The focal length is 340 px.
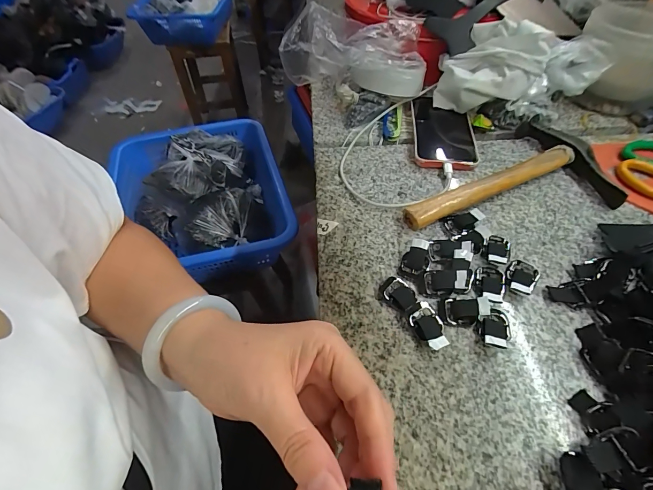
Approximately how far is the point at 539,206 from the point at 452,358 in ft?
0.68

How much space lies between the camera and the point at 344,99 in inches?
18.56

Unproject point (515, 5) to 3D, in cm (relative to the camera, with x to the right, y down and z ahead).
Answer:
(26.9, -34.1, 48.1)

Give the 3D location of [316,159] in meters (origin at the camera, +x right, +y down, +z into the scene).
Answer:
(-0.013, -0.109, 0.429)

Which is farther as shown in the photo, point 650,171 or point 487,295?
point 650,171

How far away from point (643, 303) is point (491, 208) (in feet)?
0.48

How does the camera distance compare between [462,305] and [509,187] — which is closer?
[462,305]

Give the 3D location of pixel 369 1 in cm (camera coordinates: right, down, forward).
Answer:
(7.6, -43.4, 60.2)

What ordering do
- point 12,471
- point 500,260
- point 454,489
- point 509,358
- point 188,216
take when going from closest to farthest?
point 12,471
point 454,489
point 509,358
point 500,260
point 188,216

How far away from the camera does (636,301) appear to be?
26.5 centimetres

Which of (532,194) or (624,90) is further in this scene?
(624,90)

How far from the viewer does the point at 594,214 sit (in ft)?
1.16

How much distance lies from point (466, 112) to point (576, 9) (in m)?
0.28

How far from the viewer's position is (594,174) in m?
0.37

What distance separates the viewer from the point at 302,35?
0.47 m

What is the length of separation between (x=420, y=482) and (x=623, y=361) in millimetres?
167

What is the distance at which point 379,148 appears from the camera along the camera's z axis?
0.43 metres

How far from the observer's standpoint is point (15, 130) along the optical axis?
0.724ft

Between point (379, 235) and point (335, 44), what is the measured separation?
0.26 metres

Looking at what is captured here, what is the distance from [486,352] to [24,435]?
287 millimetres

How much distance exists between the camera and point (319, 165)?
1.368 ft

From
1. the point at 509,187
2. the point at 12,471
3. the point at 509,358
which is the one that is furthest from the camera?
the point at 509,187

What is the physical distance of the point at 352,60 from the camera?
415 mm
